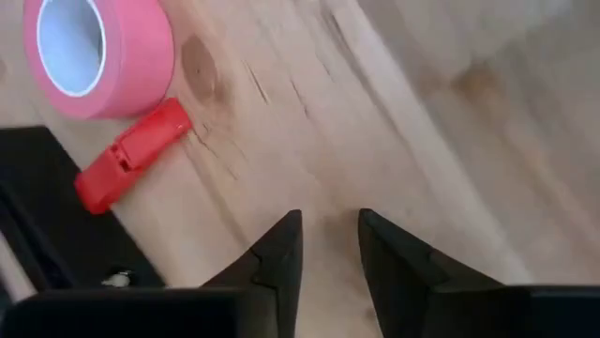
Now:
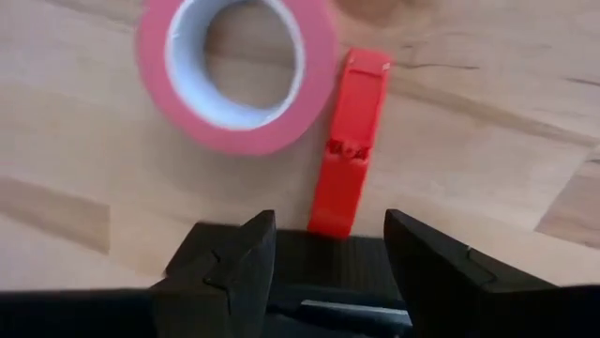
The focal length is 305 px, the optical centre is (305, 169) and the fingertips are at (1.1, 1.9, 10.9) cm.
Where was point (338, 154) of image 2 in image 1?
[113, 154]
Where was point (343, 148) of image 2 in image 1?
[116, 152]
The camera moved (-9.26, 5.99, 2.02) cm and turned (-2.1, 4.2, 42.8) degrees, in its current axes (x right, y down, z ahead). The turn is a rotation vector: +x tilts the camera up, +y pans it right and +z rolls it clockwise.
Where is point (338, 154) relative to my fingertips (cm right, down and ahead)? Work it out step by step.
Match in image 1: (113, 154)
Lens distortion: small
Corrected for the turn = (113, 154) rotated by (2.1, -4.2, -42.8) degrees = (123, 291)
Shift in x = 123 - 338 = -215 px
Pixels from centre = 123 - 305 = -182 px
Depth = (focal length * move right - pixels from centre * move ahead) / shift = (305 * (-9.26) - (-182) * 2.02) / (-215) = (-2824.3 - (-367.64)) / (-215) = -2456.66 / (-215) = 11.4 cm
Right of the camera = (x - centre x) * depth / focal length = (338 - 305) * 11.4 / 305 = 1.2 cm
Down from the camera = (y - centre y) * depth / focal length = (154 - 169) * 11.4 / 305 = -0.6 cm
Offset = (right, down, depth) - fingertips = (1.2, -0.6, 11.4) - (1.1, 1.9, 10.9) = (0.1, -2.5, 0.5) cm
Is that point where the fingertips would close? no
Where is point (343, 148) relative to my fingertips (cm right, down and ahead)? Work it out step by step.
Match in image 1: (116, 152)
Lens distortion: small
Corrected for the turn = (116, 152) rotated by (2.1, -4.2, -42.8) degrees = (124, 288)
Shift in x = 124 - 343 = -219 px
Pixels from centre = 124 - 305 = -181 px
Depth = (focal length * move right - pixels from centre * move ahead) / shift = (305 * (-9.26) - (-181) * 2.02) / (-219) = (-2824.3 - (-365.62)) / (-219) = -2458.68 / (-219) = 11.2 cm
Right of the camera = (x - centre x) * depth / focal length = (343 - 305) * 11.2 / 305 = 1.4 cm
Down from the camera = (y - centre y) * depth / focal length = (148 - 169) * 11.2 / 305 = -0.8 cm
Offset = (right, down, depth) - fingertips = (1.4, -0.8, 11.2) - (1.1, 1.9, 10.9) = (0.3, -2.7, 0.3) cm
Is that point where the fingertips would close? no
